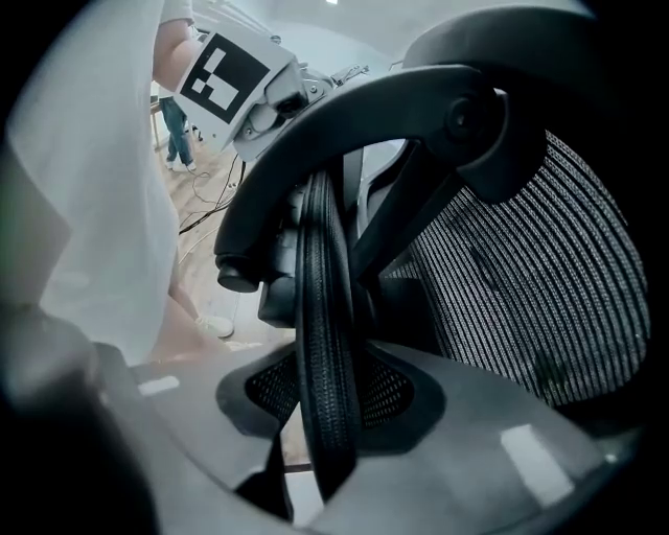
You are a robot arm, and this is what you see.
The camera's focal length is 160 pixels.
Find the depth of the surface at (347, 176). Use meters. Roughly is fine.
0.14 meters
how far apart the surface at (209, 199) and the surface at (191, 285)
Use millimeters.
921 millimeters
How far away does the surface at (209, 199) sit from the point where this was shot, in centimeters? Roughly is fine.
125 centimeters
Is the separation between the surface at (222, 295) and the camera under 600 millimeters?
Nope
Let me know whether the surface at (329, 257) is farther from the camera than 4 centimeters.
Yep
